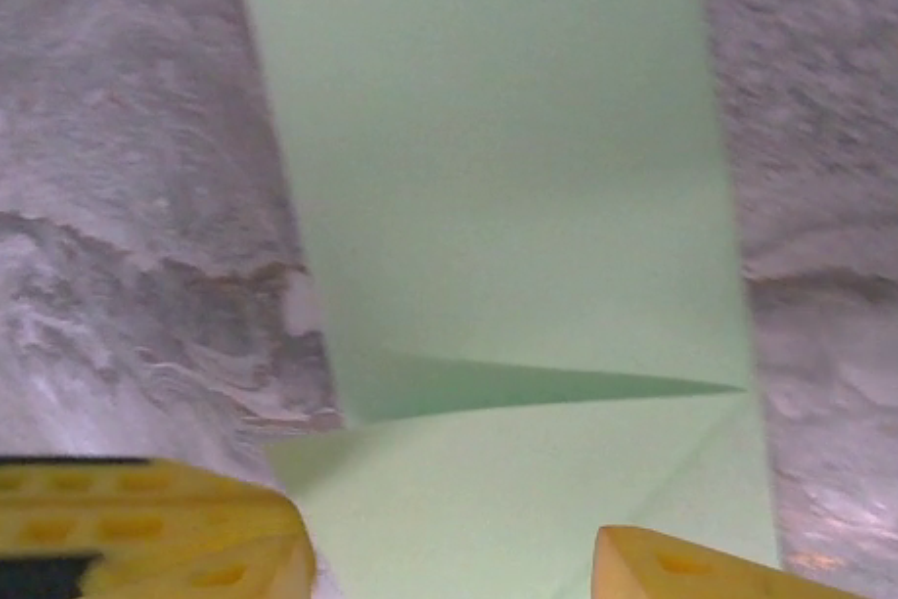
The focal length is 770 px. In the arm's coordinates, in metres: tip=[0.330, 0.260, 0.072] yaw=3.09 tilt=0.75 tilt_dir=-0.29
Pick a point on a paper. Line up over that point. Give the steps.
Paper: pixel (478, 14)
Going straight down, the gripper lands at: (663, 416)
Offset right in the image ≈ -0.039 m
Offset up in the image ≈ 0.068 m
Image right, in the arm's axes = (cos(yaw), sin(yaw)) = (cos(3.09), sin(3.09)) = (-0.999, 0.052)
Image up, in the arm's axes = (-sin(yaw), cos(yaw)) = (-0.052, -0.999)
Move = offset right * image right + offset up * image up = -0.039 * (-0.999, 0.052) + 0.068 * (-0.052, -0.999) = (0.035, -0.070) m
Target = tip + move = (0.330, 0.260) + (0.035, -0.070) = (0.365, 0.190) m
Length of the move = sqrt(0.035^2 + (-0.070)^2) = 0.078 m
Lined up already (within 0.02 m)? 0.078 >= 0.02, so no
